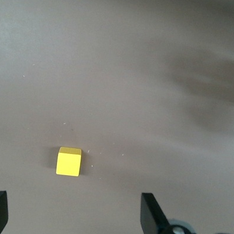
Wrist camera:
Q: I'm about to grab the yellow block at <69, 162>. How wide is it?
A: 5.1 cm
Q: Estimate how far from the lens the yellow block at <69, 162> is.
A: 49.5 cm
